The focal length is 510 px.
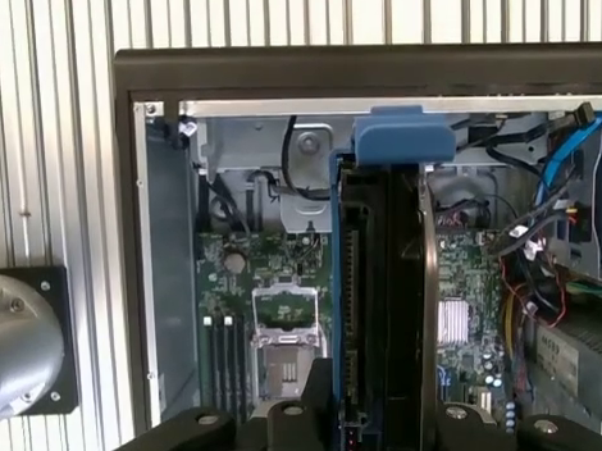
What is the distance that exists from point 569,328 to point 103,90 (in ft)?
1.64

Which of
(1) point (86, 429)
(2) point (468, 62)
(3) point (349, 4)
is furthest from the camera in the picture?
(1) point (86, 429)

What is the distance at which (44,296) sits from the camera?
54.5 cm

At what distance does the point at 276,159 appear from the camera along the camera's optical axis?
0.42m

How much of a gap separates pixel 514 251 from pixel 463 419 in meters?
0.39

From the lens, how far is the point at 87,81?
52.2 cm

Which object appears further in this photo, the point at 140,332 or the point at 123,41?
the point at 123,41

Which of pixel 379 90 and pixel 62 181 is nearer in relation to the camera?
pixel 379 90

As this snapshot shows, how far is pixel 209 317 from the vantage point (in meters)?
0.52

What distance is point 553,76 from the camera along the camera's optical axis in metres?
0.34

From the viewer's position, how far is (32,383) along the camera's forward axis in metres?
0.51

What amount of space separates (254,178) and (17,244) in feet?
0.89

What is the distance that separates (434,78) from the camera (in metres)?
0.34

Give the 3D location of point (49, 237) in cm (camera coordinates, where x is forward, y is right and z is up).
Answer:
(55.8, -27.2, -1.3)

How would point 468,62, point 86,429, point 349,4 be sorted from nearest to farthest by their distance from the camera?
point 468,62, point 349,4, point 86,429

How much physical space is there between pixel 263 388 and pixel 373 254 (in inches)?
17.34

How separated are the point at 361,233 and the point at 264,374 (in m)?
0.43

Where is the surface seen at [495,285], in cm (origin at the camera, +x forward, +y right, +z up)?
(49.3, 19.1, -5.9)

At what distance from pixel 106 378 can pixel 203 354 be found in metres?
0.12

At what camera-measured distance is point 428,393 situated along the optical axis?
11.2 centimetres

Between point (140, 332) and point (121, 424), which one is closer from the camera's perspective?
point (140, 332)

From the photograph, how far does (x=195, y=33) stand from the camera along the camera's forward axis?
510mm

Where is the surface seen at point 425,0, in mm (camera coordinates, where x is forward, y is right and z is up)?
(491, 123, 221)
